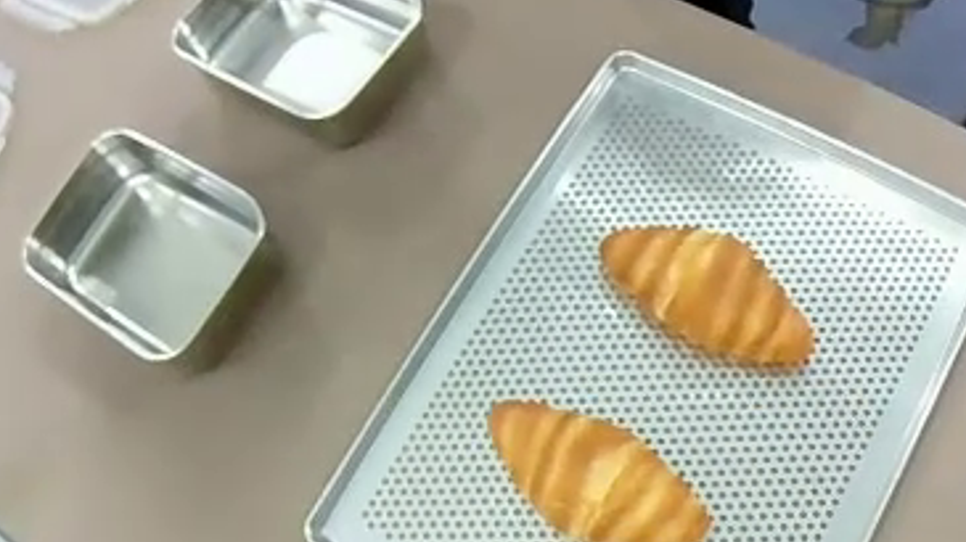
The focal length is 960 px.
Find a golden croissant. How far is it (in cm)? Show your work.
Pixel: (700, 281)
Endpoints: (608, 238), (814, 341)
Size in the image = √((814 - 608)² + (341 - 238)²) = 230 px
True size ≈ 14.4 cm
Depth = focal length · true size / size in the image = 960 · 14.4 / 230 = 60.1 cm
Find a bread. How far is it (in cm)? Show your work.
Pixel: (586, 471)
Endpoints: (495, 449), (710, 520)
Size in the image = √((710 - 495)² + (520 - 449)²) = 226 px
True size ≈ 13.4 cm
Depth = focal length · true size / size in the image = 960 · 13.4 / 226 = 56.9 cm
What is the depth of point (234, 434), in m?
0.605
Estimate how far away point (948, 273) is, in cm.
61.2
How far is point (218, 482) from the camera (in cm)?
59.6
